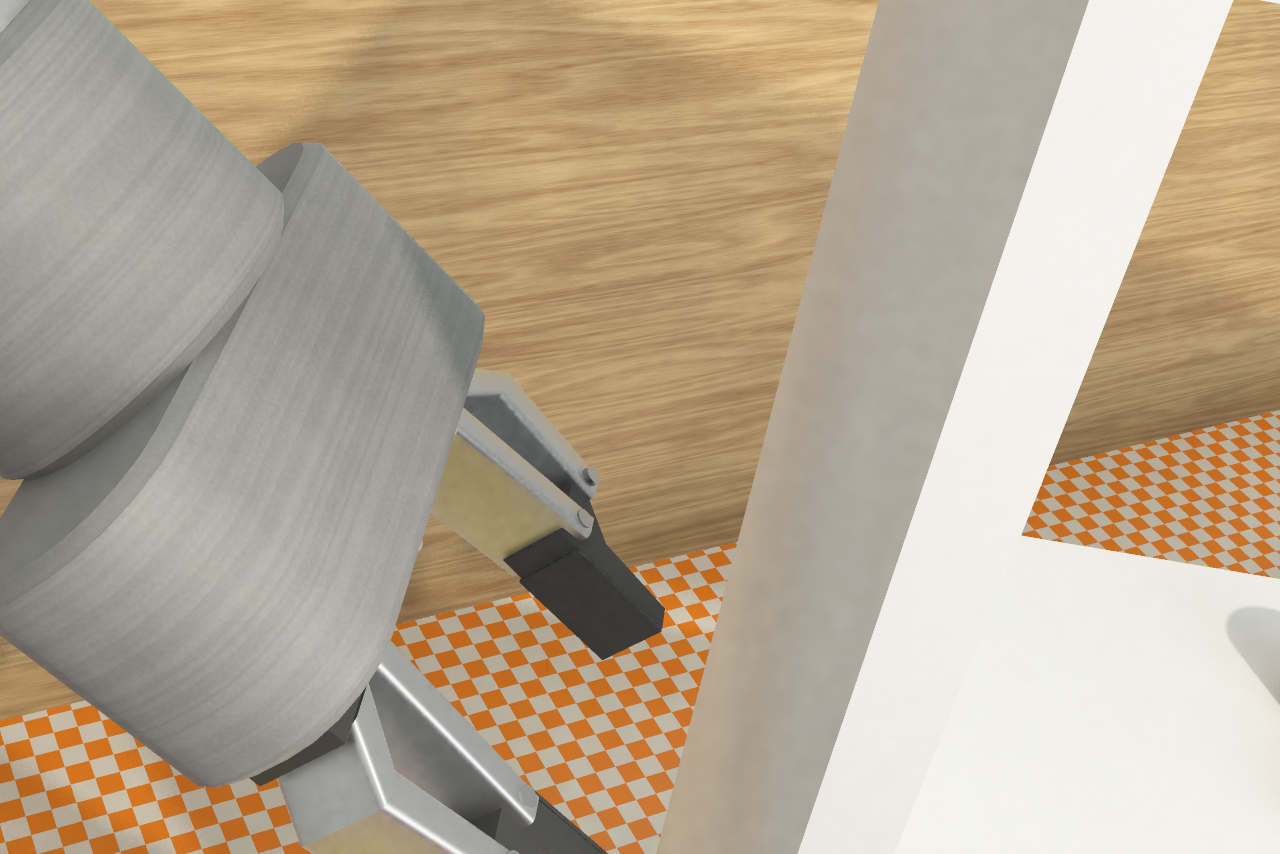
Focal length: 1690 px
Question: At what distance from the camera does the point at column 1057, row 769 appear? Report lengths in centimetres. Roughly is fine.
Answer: About 37cm.

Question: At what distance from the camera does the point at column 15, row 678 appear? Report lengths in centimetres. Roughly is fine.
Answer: About 66cm.

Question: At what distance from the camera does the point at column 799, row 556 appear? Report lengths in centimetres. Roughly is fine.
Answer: About 33cm.

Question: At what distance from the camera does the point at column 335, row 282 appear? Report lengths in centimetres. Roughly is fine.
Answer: About 32cm.

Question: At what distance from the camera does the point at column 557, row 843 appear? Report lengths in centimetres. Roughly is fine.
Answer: About 32cm.

